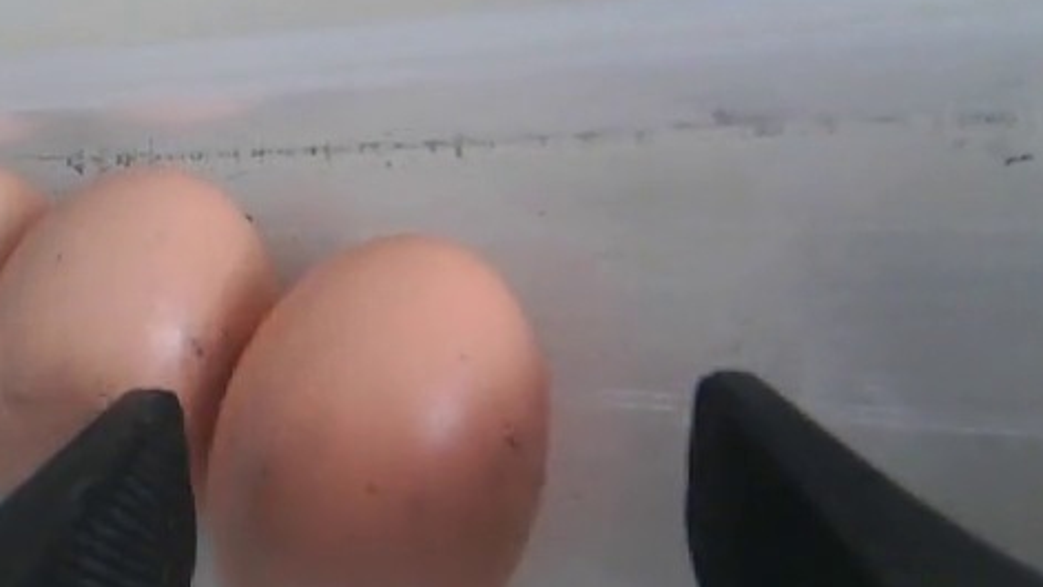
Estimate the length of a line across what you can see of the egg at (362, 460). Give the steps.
Actual span ~ 3.9 cm
Opposite edges: (220, 425), (536, 504)
Span in pixels = sqrt((536 - 220)**2 + (504 - 425)**2) = 326 px
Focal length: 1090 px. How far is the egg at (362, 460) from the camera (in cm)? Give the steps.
Depth = focal length * actual span / span in pixels = 1090 * 3.9 / 326 = 13.0 cm
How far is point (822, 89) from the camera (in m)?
0.15
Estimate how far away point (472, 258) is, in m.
0.13
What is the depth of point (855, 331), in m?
0.15
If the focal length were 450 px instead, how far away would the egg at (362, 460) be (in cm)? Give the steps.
Depth = focal length * actual span / span in pixels = 450 * 3.9 / 326 = 5.4 cm
